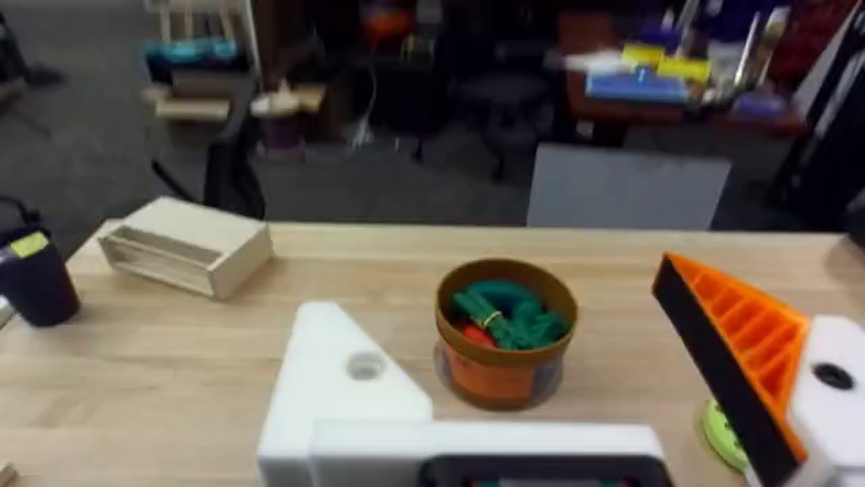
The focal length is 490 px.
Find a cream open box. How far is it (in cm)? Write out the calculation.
Location: (183, 246)
Edges: (114, 227), (263, 267)
Apparent span = sqrt((263 - 114)**2 + (267 - 227)**2) = 154 px
Real span ~ 20.0 cm
Distance from the camera = focal length * real span / apparent span = 490 * 20.0 / 154 = 63.6 cm
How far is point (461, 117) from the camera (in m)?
3.461
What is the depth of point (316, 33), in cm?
362.0
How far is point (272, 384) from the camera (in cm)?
51.5
